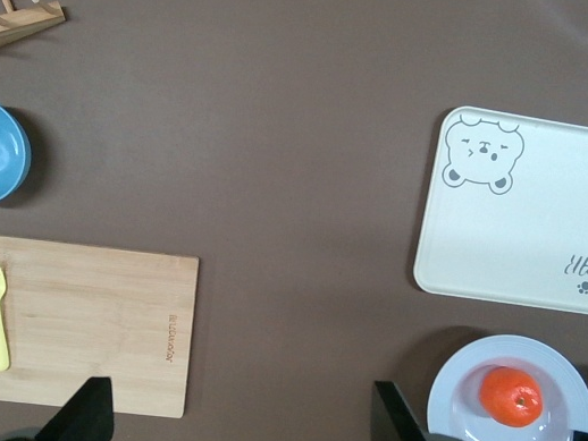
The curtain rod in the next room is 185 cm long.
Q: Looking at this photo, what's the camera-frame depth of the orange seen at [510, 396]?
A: approximately 24.4 in
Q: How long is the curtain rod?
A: 185 cm
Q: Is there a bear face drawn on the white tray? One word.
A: Yes
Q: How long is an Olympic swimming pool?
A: An Olympic swimming pool is 50 metres long.
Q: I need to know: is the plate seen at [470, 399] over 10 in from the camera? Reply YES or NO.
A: YES
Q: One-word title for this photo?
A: Tabletop
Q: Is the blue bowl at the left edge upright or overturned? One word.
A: Upright
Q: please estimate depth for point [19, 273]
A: approximately 22.7 in
